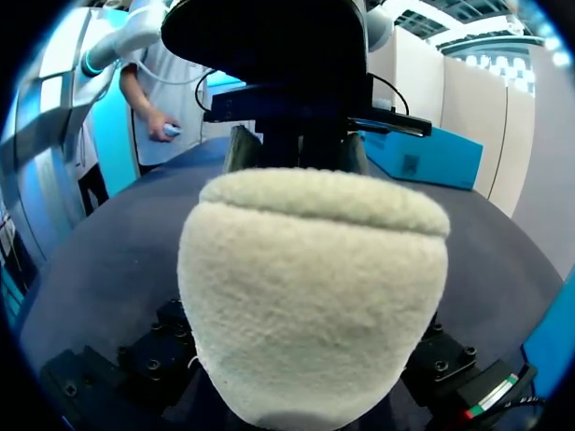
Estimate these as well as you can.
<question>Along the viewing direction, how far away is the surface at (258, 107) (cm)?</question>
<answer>9.2</answer>
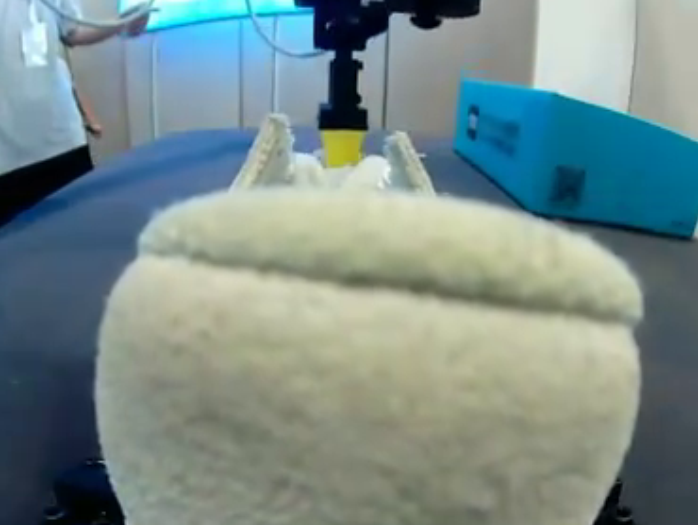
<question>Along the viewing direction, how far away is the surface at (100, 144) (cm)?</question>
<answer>182.4</answer>
